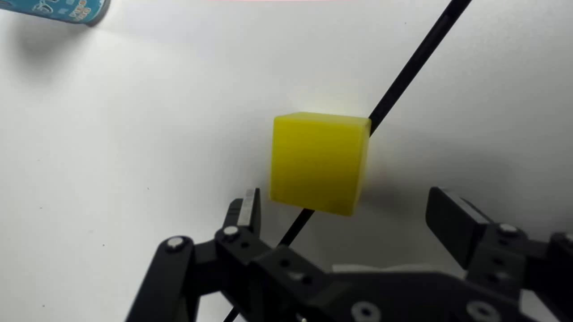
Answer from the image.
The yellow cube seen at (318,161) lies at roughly 6.4 in from the camera.
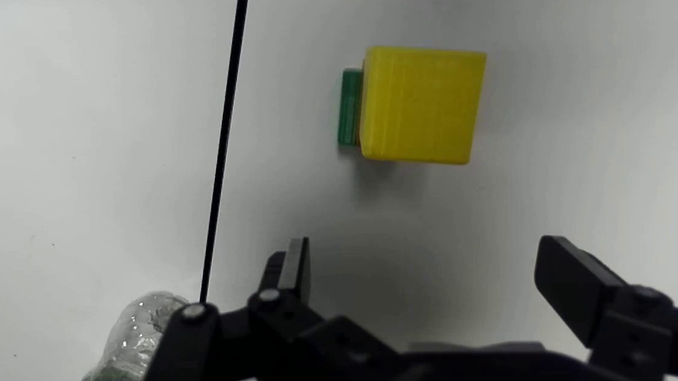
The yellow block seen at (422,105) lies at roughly 7.2 in from the camera.
